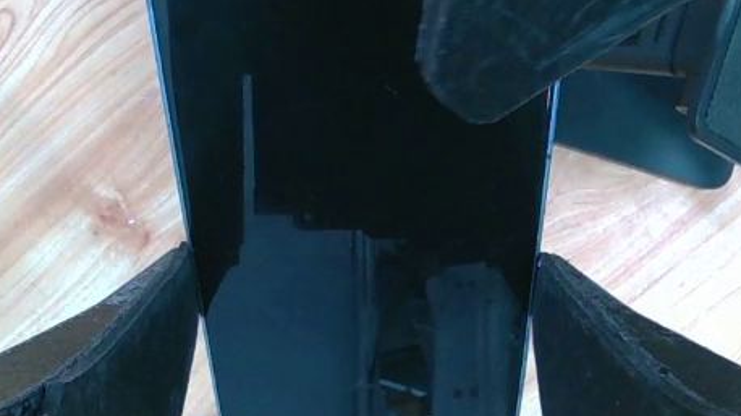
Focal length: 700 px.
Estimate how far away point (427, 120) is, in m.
0.125
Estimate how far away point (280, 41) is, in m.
0.118
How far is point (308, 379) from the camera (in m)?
0.156
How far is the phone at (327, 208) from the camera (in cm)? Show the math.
Real size ≈ 7.0 cm
Opposite edges: (189, 231), (546, 173)
Apparent size = √((546 − 189)² + (231 − 173)²) = 362 px
Distance from the camera = focal length × real size / apparent size = 700 × 7.0 / 362 = 13.5 cm
